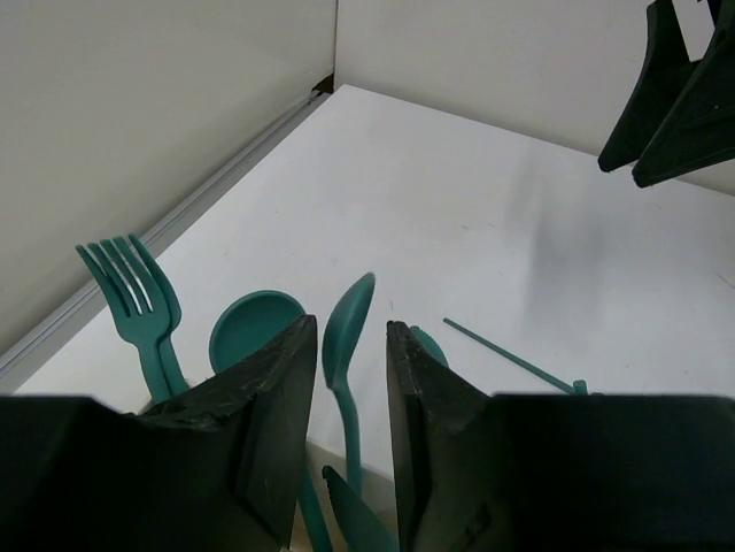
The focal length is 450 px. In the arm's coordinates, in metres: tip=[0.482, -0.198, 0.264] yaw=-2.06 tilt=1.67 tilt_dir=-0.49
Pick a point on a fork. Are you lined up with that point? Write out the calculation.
Fork: pixel (141, 322)
Where the gripper would land, going straight down: (335, 544)
Error right in the picture ~ -0.088 m
Error up in the picture ~ 0.028 m
Picture right, in the arm's axes = (cos(yaw), sin(yaw)) = (cos(-2.06), sin(-2.06)) = (-0.470, -0.883)
Picture up, in the arm's axes = (-sin(yaw), cos(yaw)) = (0.883, -0.470)
Move = error right * picture right + error up * picture up = -0.088 * (-0.470, -0.883) + 0.028 * (0.883, -0.470) = (0.066, 0.065) m
Target = tip + move = (0.482, -0.198) + (0.066, 0.065) = (0.548, -0.133) m
Length of the move = sqrt(0.066**2 + 0.065**2) = 0.093 m
Lined up (within 0.02 m)? 0.093 >= 0.02, so no
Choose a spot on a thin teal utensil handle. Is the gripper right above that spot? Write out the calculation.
Thin teal utensil handle: pixel (490, 345)
Where the gripper would land, going straight down: (335, 544)
Error right in the picture ~ 0.146 m
Error up in the picture ~ 0.182 m
Picture right, in the arm's axes = (cos(yaw), sin(yaw)) = (cos(-2.06), sin(-2.06)) = (-0.470, -0.883)
Picture up, in the arm's axes = (-sin(yaw), cos(yaw)) = (0.883, -0.470)
Move = error right * picture right + error up * picture up = 0.146 * (-0.470, -0.883) + 0.182 * (0.883, -0.470) = (0.092, -0.214) m
Target = tip + move = (0.482, -0.198) + (0.092, -0.214) = (0.574, -0.412) m
Length of the move = sqrt(0.092**2 + (-0.214)**2) = 0.233 m
Lined up (within 0.02 m)? 0.233 >= 0.02, so no
